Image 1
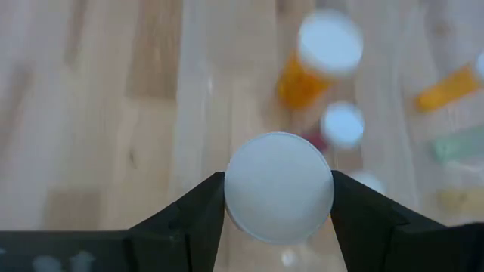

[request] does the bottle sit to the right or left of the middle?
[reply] Right
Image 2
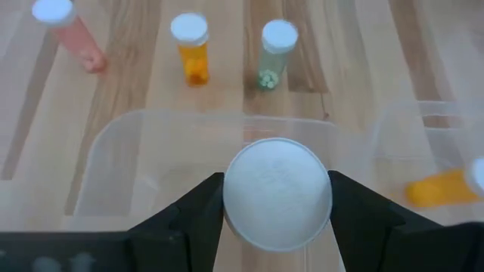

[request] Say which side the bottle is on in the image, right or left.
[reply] Left
